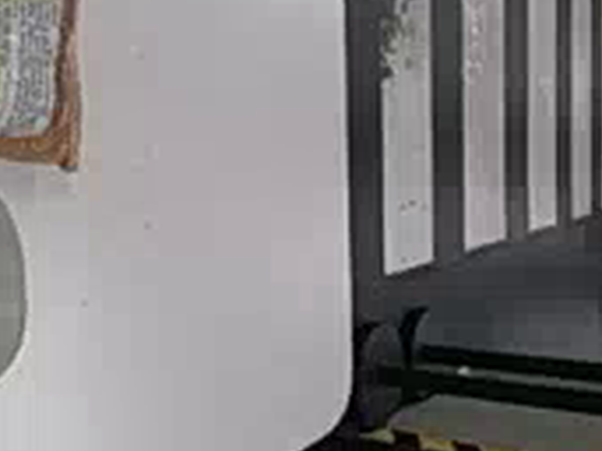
What is the depth value of the spot at pixel column 473, row 125, in metres? 3.13 metres
What's the depth to the spot at pixel column 36, row 40, in metres? 0.27 metres
In this picture, how far from the camera is the spot at pixel column 389, row 371, in metres? 2.32 metres
